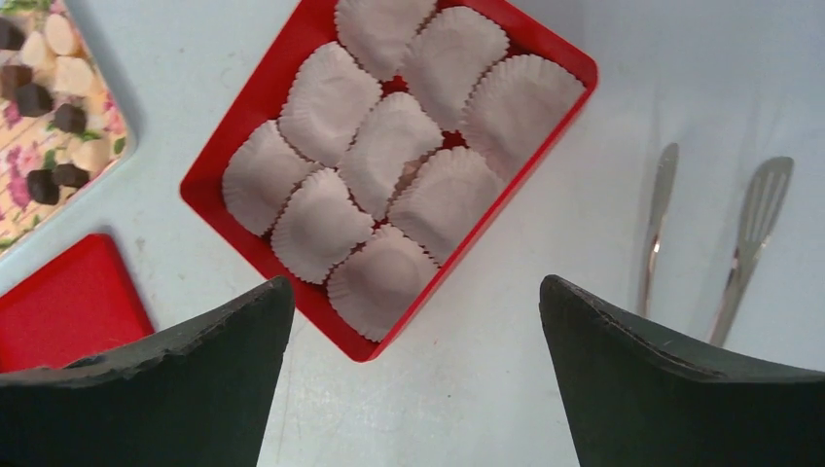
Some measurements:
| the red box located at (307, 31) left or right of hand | left |
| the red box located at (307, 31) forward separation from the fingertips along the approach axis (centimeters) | 24.1 |
